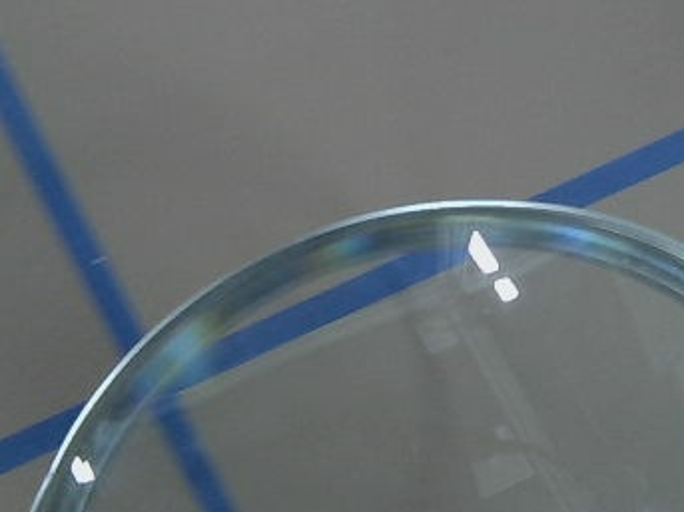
How far away from the viewer does the point at (164, 487) sit?
Close to 295 millimetres.
What depth does the camera see the point at (403, 331) at?
291 millimetres from the camera.
How far does the camera sit from the point at (415, 477)?
Its depth is about 291 millimetres.
What is the distance between the camera and the point at (581, 182)?
The camera is 295 millimetres from the point at (581, 182).
